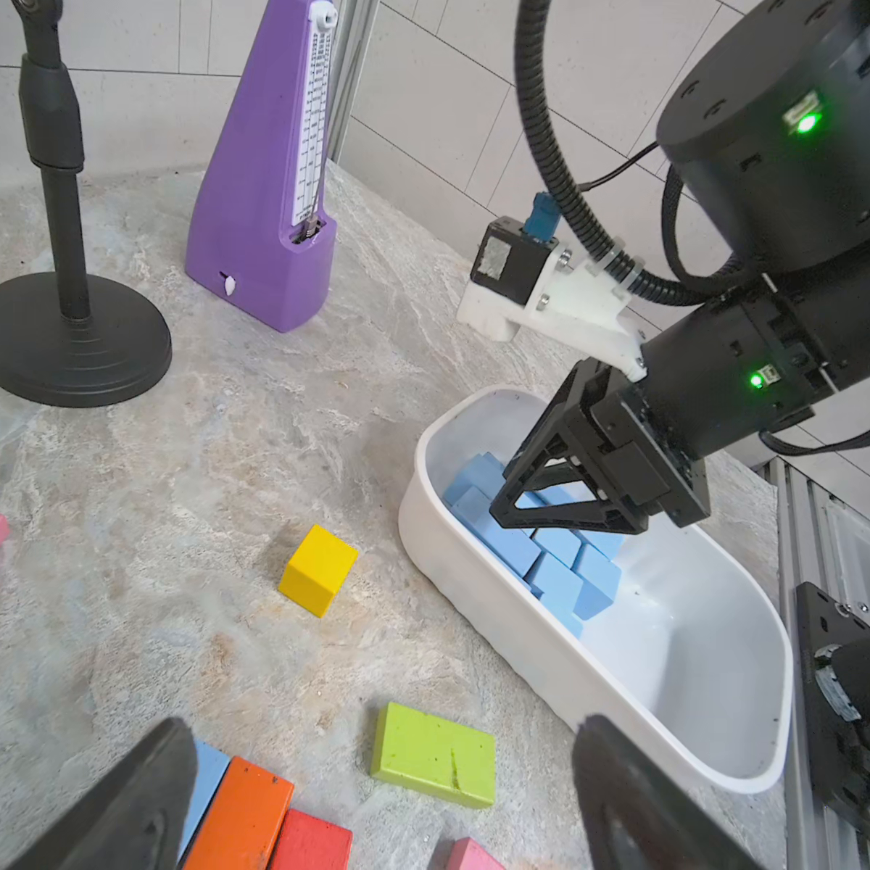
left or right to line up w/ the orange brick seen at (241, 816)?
Looks like left.
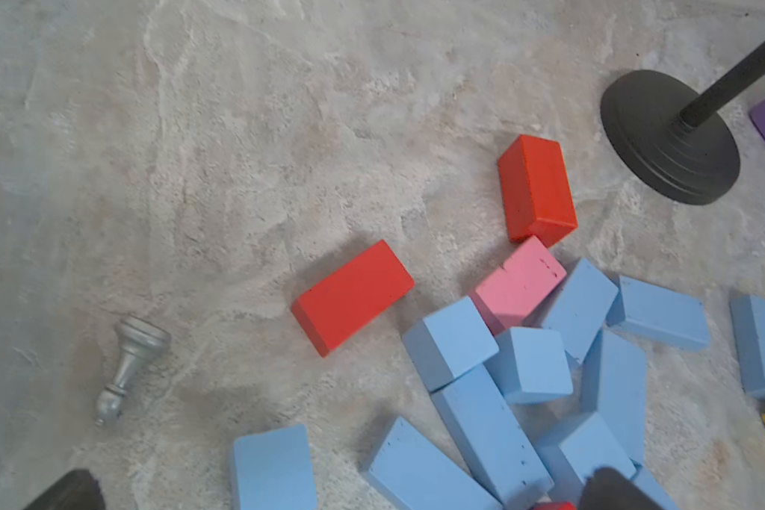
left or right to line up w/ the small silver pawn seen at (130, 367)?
Looks like left.
